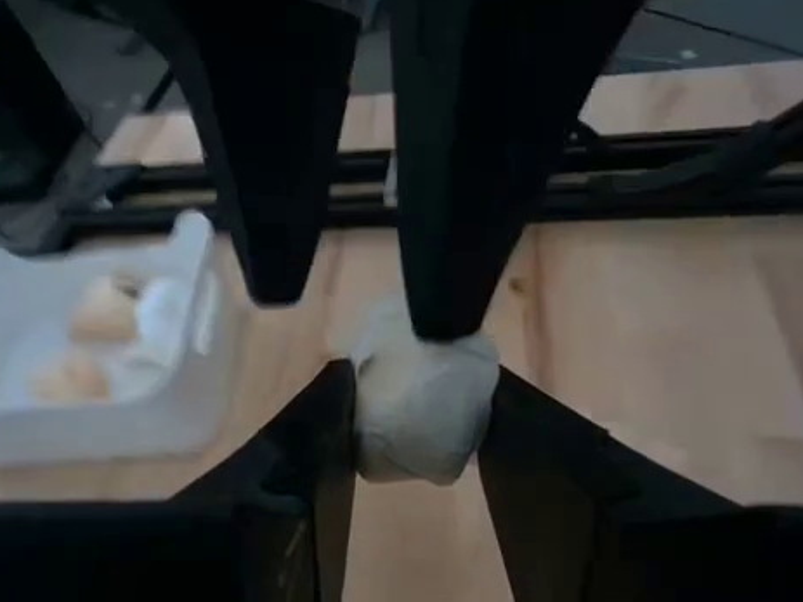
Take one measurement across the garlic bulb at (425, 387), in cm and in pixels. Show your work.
True size ≈ 2.3 cm
Edges: (356, 384), (493, 391)
Apparent size = √((493 − 356)² + (391 − 384)²) = 137 px
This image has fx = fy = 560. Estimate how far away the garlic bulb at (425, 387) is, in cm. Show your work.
Depth = focal length × true size ÷ apparent size = 560 × 2.3 ÷ 137 = 9.4 cm
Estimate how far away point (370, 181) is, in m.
0.45
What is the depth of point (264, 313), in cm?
40.3
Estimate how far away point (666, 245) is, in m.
0.38
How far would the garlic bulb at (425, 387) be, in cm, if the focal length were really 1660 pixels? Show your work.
Depth = focal length × true size ÷ apparent size = 1660 × 2.3 ÷ 137 = 27.9 cm
